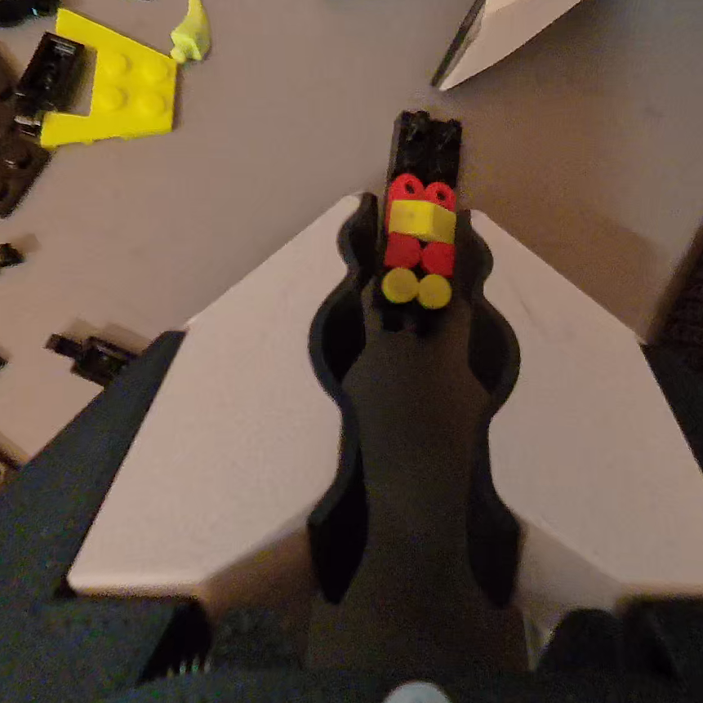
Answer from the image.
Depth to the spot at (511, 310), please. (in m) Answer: ~0.099 m
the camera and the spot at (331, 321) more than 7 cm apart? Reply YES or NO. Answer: YES
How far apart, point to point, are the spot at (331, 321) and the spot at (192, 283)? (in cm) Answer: ~5.4 cm
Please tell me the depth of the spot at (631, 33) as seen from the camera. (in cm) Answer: ~18.2 cm
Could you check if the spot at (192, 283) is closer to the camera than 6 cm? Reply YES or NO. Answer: NO
